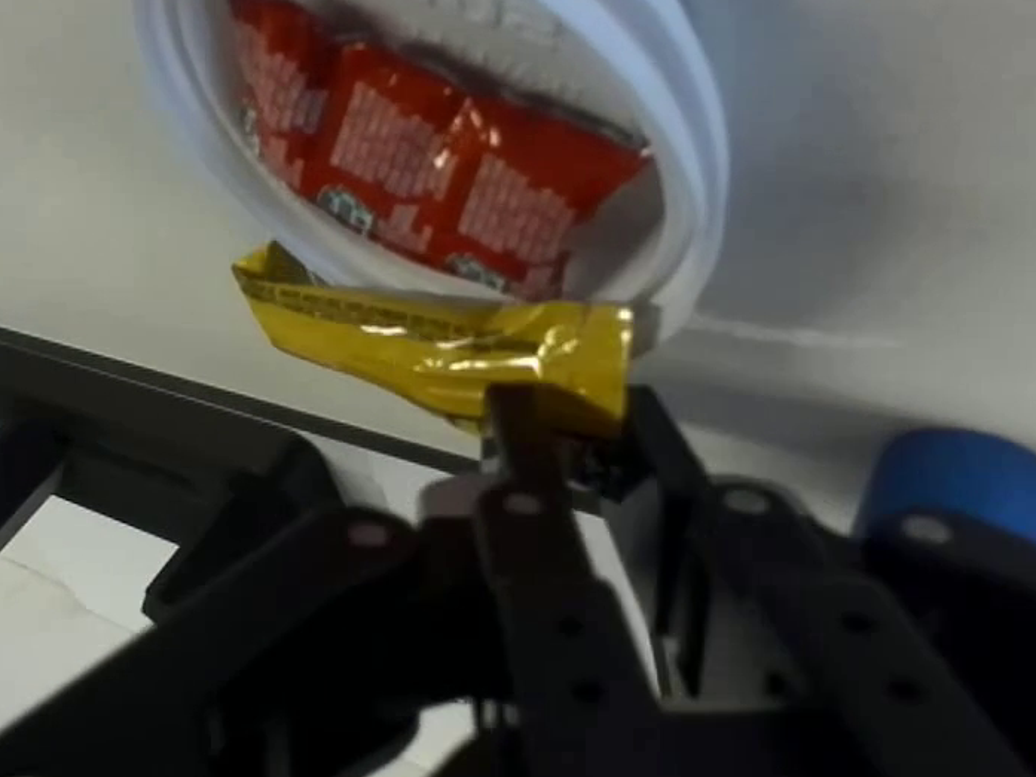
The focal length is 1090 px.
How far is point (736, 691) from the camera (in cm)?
10.9
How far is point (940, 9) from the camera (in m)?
0.127
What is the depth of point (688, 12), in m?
0.144
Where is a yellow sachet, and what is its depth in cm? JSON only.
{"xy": [424, 345], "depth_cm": 16.8}
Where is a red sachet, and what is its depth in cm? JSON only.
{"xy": [394, 135], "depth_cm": 16.4}
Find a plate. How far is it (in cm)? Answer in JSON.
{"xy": [697, 150], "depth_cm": 14.2}
